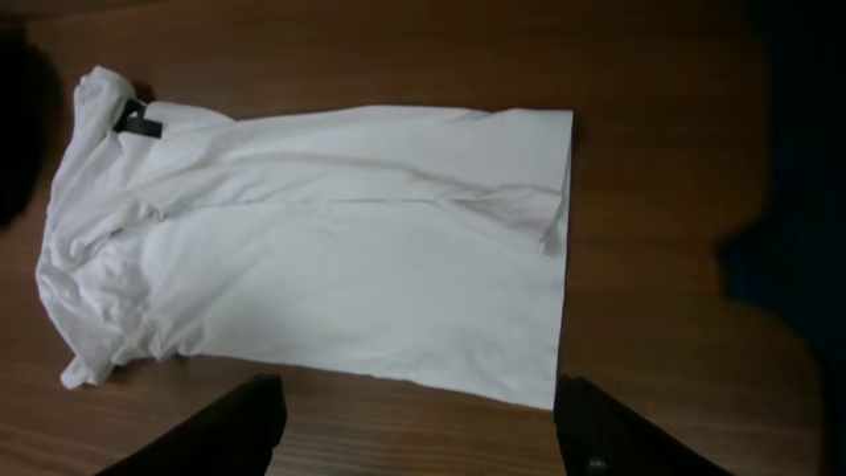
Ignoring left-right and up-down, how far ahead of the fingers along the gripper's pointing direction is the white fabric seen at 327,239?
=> 370 millimeters
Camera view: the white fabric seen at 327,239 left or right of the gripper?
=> left
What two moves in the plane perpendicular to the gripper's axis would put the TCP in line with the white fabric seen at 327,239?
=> left 107 millimeters, down 135 millimeters
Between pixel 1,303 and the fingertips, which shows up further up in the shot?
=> pixel 1,303
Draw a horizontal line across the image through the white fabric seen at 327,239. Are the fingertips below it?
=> yes
